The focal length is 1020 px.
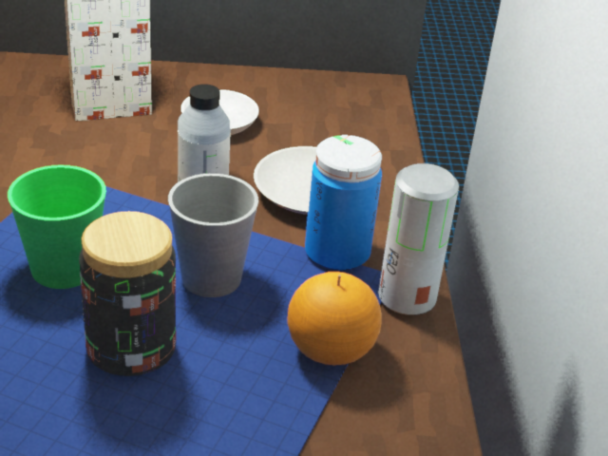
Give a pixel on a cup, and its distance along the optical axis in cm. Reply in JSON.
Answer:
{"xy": [55, 236], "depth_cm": 86.8}

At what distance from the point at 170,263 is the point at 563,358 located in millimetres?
387

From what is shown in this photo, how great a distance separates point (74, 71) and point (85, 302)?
0.392 meters

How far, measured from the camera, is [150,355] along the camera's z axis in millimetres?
822

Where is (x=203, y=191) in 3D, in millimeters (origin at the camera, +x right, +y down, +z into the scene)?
(-91, -33, 924)

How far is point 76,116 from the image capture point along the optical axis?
114.6cm

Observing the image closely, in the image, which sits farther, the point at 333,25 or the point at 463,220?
the point at 463,220

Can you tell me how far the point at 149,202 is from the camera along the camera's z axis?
1031mm

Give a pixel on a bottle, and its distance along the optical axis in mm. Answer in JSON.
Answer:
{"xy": [203, 134], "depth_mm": 1001}

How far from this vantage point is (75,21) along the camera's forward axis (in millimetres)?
1079

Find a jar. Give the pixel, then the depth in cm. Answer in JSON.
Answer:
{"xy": [128, 293], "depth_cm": 77.5}

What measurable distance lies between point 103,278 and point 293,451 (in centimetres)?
19.6

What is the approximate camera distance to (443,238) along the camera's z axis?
34.39 inches

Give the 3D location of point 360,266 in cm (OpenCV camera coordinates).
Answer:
(5.4, 3.7, 97.3)

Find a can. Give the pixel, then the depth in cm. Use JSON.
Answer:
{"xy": [417, 238], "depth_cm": 86.5}

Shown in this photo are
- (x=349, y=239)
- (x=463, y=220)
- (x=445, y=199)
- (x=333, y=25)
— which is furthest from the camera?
(x=463, y=220)

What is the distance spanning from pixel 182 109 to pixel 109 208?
179 millimetres

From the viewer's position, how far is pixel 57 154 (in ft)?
3.588

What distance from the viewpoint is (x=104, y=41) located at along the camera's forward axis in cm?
110.2

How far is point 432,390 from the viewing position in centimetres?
85.2

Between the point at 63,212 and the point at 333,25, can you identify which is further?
the point at 333,25
